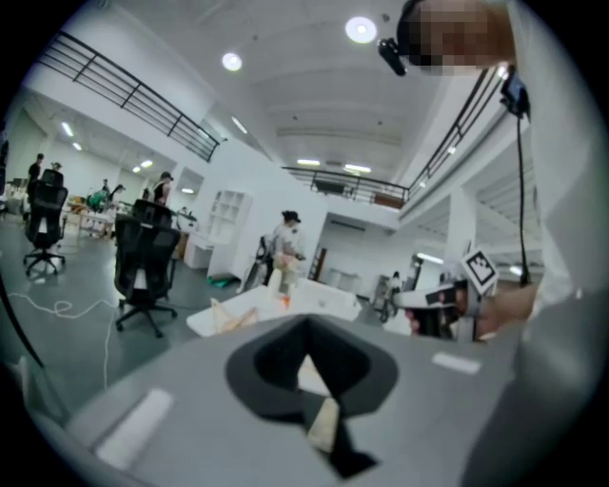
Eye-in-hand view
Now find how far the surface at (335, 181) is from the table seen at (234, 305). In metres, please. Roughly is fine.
4.6
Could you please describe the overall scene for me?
This is a wide, fisheye view of a large indoor workspace with white walls, a grey-green floor and a railed upper level. Black office chairs stand on the left, and several people are around the room, including one close to the camera on the right. A black gripper is at the bottom, with a white table beyond it.
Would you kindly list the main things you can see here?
Office chairs, people, tables, white shelves, railings, ceiling lights and a black gripper.
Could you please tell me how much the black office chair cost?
I'm sorry, but the photo can't show what the chair cost.
